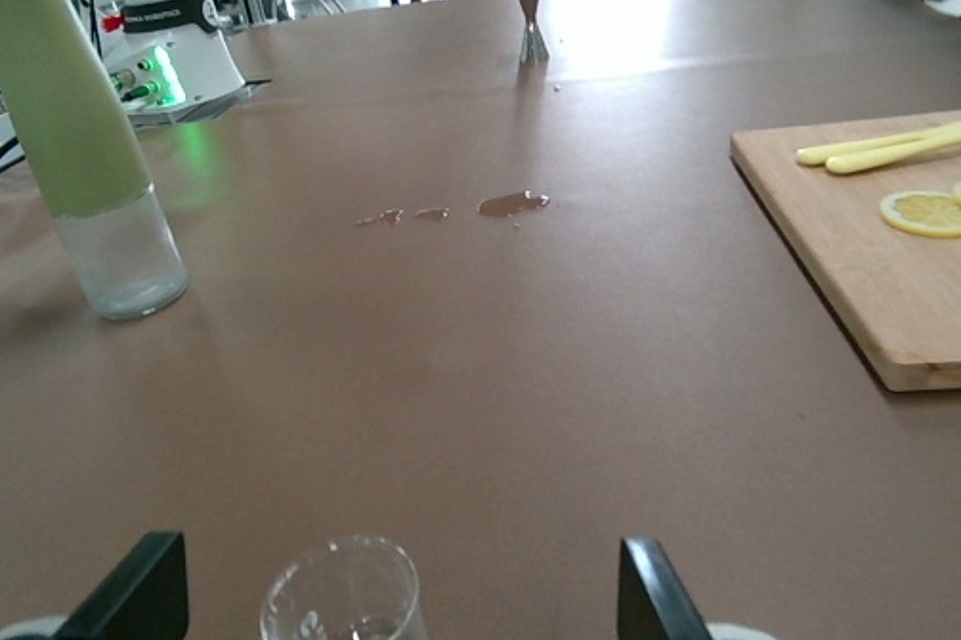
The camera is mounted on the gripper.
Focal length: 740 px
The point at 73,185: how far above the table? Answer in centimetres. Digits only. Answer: 10.3
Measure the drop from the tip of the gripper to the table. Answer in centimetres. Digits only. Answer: 11.7
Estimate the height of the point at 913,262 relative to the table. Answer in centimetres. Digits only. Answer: 1.8
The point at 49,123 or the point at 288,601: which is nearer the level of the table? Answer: point at 288,601
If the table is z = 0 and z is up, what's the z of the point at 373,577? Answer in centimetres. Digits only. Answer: 1.7
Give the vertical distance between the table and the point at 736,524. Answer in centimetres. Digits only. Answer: 0.0
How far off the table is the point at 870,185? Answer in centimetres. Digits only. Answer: 1.9
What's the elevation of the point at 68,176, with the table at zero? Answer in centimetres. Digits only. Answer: 11.0
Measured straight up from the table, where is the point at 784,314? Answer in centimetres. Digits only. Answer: 0.0
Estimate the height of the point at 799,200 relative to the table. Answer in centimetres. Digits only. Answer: 1.8
